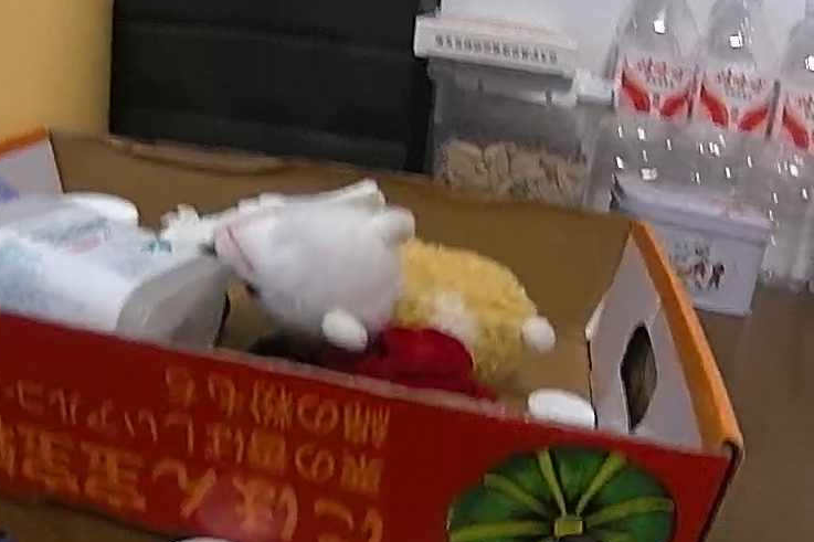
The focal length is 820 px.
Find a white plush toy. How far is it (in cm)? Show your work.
Position in the image: (329, 257)
Edges: (213, 246), (401, 285)
Span in pixels = √((401 - 213)² + (285 - 246)²) = 192 px
Real span ≈ 6.4 cm
Distance = focal length · real span / span in pixels = 820 · 6.4 / 192 = 27.3 cm
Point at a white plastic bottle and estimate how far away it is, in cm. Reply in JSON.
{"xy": [75, 263], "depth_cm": 24.9}
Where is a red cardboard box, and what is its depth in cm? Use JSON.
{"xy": [175, 434], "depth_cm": 21.7}
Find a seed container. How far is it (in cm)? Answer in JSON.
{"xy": [506, 125], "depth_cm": 48.4}
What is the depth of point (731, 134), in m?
0.51
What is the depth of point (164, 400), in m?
0.21
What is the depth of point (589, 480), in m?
0.19
